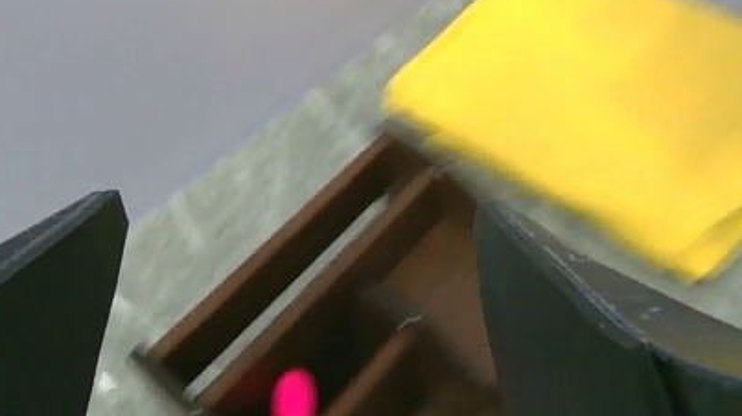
Measure how far the pink eraser is from the gripper's fingertips. Give it in inches. Return JSON. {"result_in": 8.9}
Is it a move to the right to line the TCP up with the tray seen at (385, 324)? Return JSON. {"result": true}
Forward gap along the gripper's axis between gripper tips and the tray seen at (385, 324) (inches)? Return JSON. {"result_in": 2.9}
